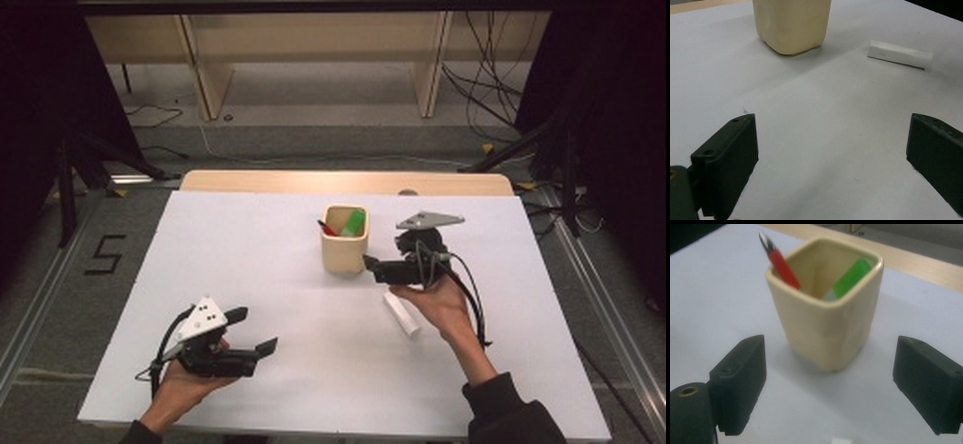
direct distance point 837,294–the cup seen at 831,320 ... 54 mm
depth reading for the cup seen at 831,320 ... 151 mm
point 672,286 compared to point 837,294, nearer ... point 837,294
